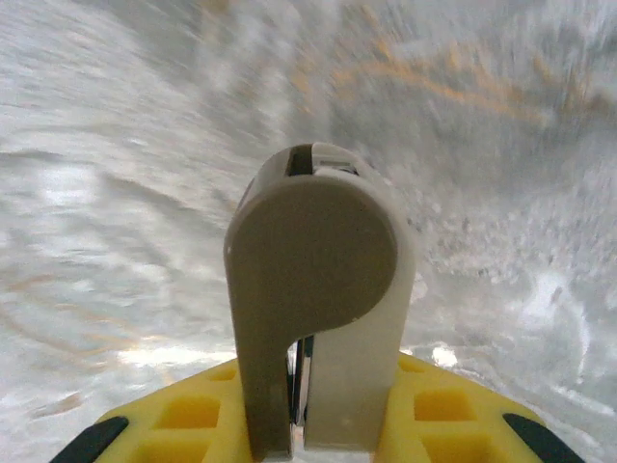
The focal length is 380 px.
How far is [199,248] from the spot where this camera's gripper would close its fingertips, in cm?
6.5

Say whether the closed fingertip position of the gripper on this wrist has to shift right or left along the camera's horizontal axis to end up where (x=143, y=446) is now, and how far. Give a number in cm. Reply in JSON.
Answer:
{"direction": "left", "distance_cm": 2.6}

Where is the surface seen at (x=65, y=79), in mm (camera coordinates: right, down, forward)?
(-83, -51, 126)

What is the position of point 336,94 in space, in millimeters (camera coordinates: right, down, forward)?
(9, -44, 120)

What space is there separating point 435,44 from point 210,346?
12.9 centimetres

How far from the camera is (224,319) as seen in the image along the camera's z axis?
0.14 m

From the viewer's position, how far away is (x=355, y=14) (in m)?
0.12

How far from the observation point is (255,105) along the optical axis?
12.2cm

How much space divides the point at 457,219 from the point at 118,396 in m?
0.15

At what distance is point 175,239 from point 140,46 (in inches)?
2.55

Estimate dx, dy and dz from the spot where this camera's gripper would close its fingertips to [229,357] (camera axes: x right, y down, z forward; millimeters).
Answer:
(-31, 12, 49)

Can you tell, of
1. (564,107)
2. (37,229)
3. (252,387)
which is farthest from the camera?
(37,229)

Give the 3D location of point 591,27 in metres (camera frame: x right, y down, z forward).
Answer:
(0.083, -0.060, 0.110)

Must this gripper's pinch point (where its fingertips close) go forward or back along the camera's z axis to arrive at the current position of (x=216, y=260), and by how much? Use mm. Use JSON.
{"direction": "forward", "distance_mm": 41}

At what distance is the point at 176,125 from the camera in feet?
0.41

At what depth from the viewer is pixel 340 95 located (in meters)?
0.12

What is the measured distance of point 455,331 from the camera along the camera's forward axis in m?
0.13

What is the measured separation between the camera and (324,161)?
0.204ft

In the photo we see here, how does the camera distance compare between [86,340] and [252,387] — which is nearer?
[252,387]

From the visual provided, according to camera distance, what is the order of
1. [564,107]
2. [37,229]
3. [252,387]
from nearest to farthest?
[252,387] → [564,107] → [37,229]

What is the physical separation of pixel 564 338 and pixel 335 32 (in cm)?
12.9

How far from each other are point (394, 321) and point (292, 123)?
8.1 cm

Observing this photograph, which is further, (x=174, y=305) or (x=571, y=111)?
(x=174, y=305)

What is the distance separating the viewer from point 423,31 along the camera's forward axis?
0.11 meters

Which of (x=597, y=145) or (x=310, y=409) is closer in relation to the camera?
(x=310, y=409)

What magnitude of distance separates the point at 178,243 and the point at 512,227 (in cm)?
11.4

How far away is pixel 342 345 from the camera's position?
2.51 inches
